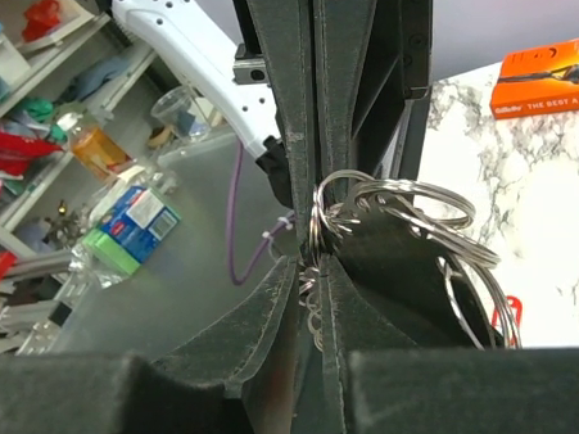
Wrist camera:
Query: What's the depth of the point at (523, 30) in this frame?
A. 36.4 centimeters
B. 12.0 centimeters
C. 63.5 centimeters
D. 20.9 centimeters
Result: C. 63.5 centimeters
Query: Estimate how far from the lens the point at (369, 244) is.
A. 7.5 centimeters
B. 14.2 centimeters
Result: B. 14.2 centimeters
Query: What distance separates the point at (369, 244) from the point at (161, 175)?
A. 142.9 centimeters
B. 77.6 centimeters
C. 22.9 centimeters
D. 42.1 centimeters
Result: B. 77.6 centimeters
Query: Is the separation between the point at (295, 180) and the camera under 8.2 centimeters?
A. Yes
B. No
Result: B. No
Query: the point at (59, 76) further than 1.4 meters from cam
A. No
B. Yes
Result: B. Yes
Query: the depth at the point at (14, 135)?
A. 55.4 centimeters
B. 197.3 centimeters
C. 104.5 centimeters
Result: B. 197.3 centimeters
